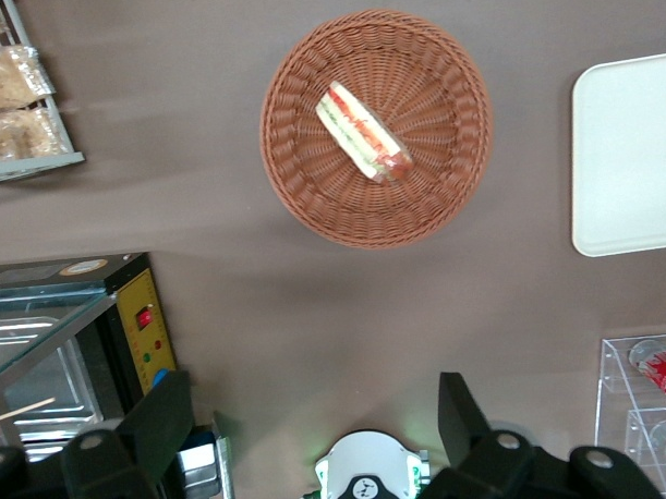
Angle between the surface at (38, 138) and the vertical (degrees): 79°
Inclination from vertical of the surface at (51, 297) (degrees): 70°
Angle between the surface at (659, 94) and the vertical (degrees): 89°
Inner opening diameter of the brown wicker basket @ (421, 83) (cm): 27 centimetres
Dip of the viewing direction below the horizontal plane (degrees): 71°
